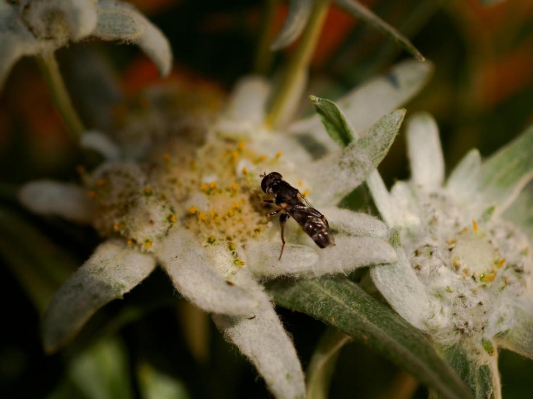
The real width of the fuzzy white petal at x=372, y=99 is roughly 0.3 cm.
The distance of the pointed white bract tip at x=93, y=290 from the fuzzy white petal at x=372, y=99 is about 3.1 cm.
